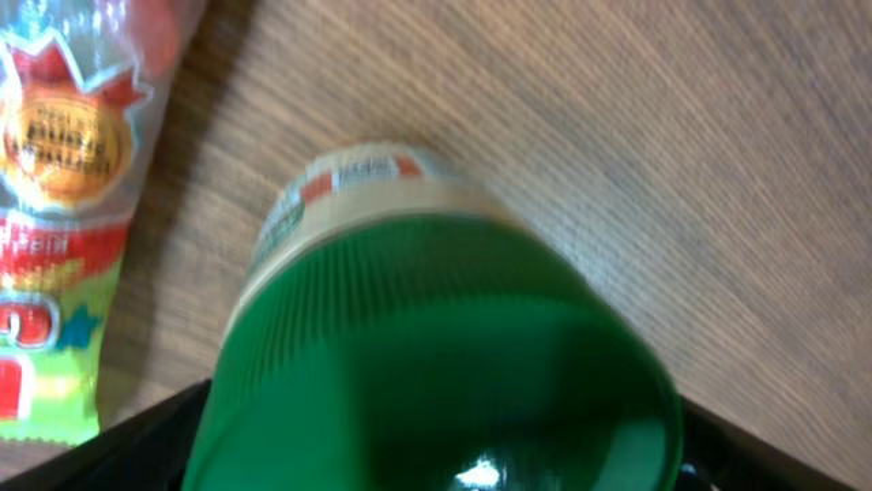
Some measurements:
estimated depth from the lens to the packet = 77 millimeters
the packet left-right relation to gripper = Left
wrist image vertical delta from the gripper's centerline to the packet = Up by 70 millimeters
